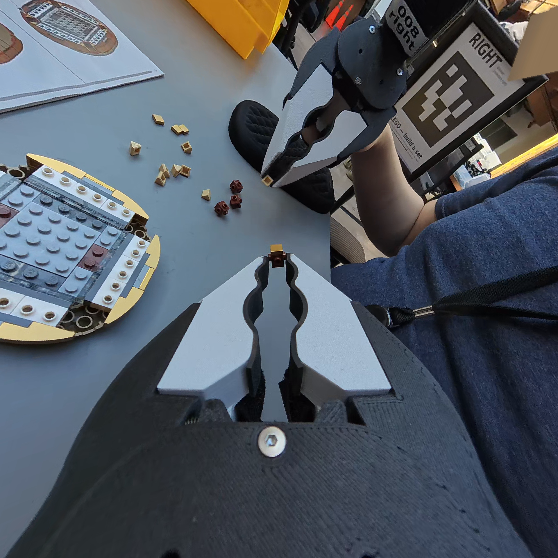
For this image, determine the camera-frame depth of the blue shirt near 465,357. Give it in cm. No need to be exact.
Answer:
18
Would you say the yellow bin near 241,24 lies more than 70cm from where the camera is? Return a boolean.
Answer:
false
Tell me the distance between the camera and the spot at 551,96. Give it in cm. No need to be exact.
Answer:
490
